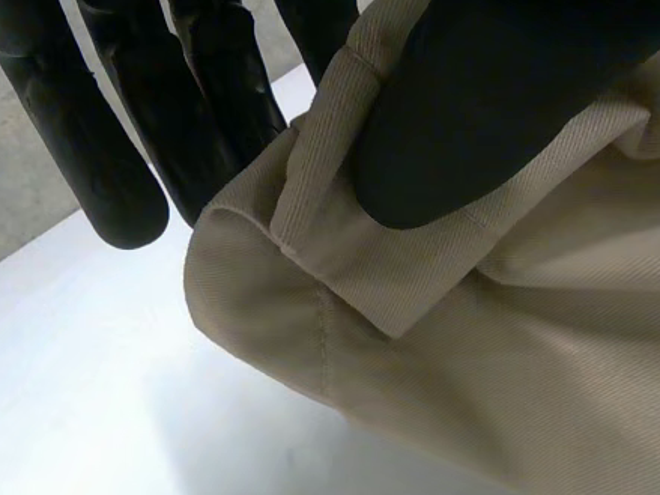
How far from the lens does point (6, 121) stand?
23.30 inches

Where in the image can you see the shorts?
[525, 352]

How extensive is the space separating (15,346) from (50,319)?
0.031 m

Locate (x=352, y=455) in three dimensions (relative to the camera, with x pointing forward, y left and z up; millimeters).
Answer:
(220, -8, -77)

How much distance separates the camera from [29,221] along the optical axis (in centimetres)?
63.0

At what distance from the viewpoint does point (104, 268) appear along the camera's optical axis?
1.544 ft

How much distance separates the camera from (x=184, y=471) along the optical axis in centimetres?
24.7

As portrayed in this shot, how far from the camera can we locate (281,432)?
0.800 ft

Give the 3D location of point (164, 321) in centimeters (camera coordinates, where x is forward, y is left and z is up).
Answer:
(35.8, 10.2, -4.5)

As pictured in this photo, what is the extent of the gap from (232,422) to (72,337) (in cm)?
18.6

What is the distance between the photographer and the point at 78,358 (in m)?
0.364

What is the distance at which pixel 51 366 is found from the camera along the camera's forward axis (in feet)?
1.221

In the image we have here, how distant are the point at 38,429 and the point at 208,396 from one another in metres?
0.114

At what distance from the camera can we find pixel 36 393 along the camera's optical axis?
35.0cm
